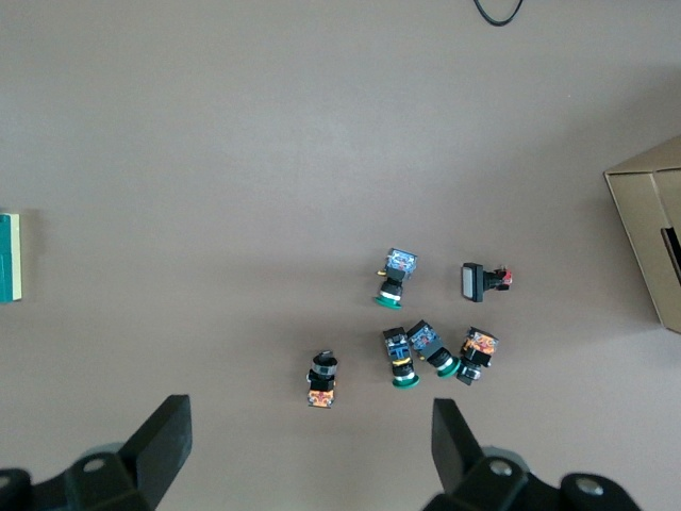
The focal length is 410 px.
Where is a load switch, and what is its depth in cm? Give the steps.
Location: (10, 258)
Edges: (11, 213), (11, 301)
Apparent size = 301 - 213 = 88 px
True size ≈ 12.1 cm
Depth = focal length × true size / apparent size = 410 × 12.1 / 88 = 56.4 cm
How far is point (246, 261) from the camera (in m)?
0.575
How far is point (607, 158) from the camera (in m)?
0.557
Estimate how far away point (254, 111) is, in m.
0.548
